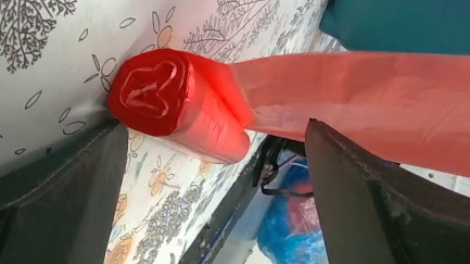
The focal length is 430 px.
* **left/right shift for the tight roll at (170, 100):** Left 0.013 metres
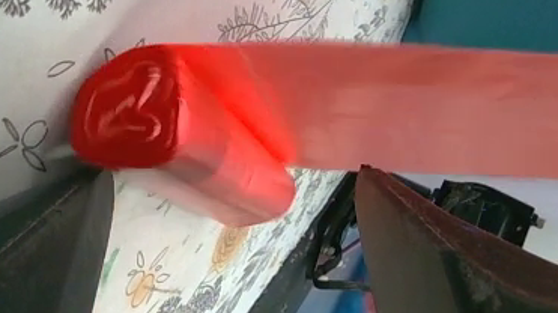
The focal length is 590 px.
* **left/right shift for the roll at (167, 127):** Left 0.013 metres
